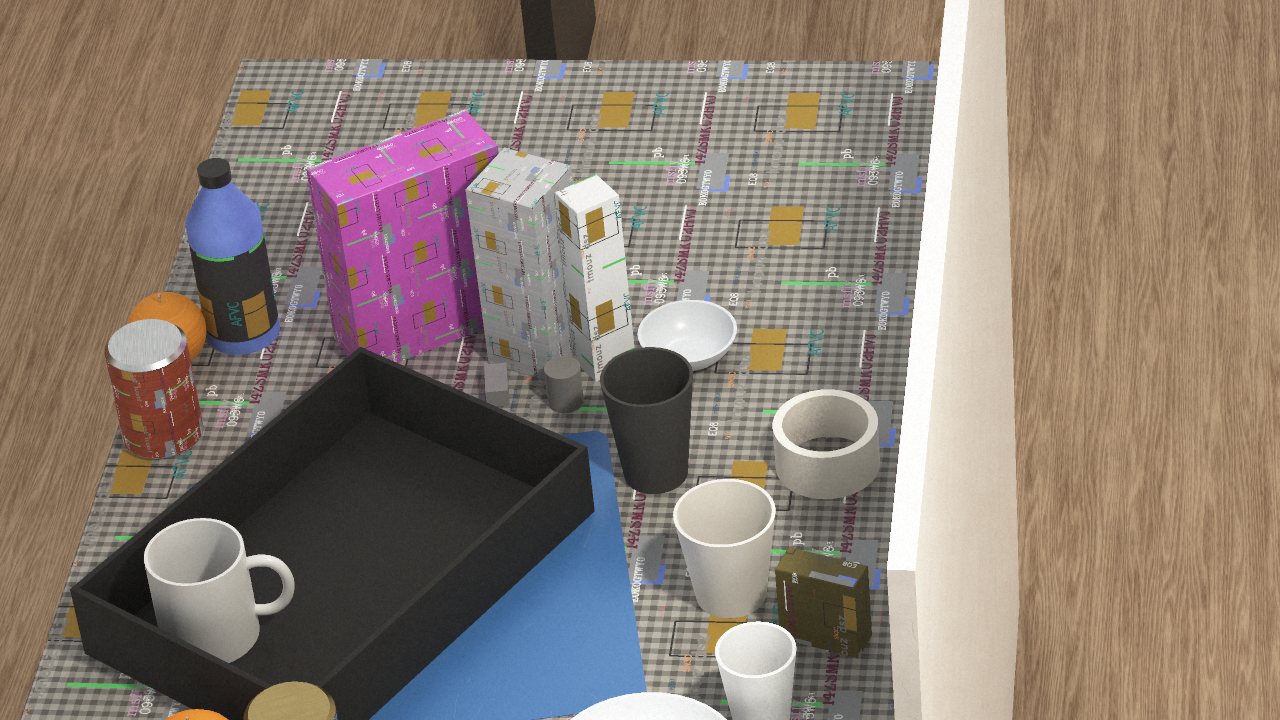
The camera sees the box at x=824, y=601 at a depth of 3.29 m.
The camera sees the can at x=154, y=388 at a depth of 3.53 m.
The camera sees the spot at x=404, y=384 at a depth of 3.55 m.
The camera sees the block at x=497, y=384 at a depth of 3.60 m.
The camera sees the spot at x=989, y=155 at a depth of 3.70 m.
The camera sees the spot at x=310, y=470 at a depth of 3.55 m.
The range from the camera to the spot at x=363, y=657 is 3.26 m.
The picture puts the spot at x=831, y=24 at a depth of 5.36 m.
